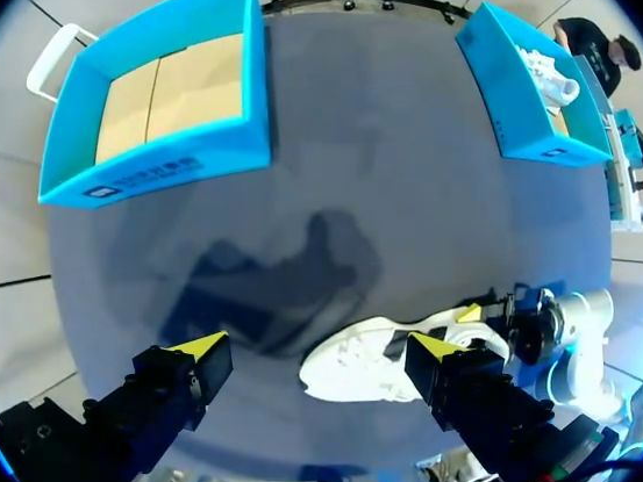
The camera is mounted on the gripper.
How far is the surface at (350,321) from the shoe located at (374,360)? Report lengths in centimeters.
Approximately 7.7 cm.
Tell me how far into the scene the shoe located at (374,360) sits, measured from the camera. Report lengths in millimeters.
Approximately 274 mm.
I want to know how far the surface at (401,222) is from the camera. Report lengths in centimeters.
Approximately 34.1 cm.
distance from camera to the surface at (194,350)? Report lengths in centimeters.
Approximately 7.9 cm.
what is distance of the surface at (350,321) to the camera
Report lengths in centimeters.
Approximately 34.0 cm.
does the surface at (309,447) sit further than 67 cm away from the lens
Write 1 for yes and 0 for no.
0
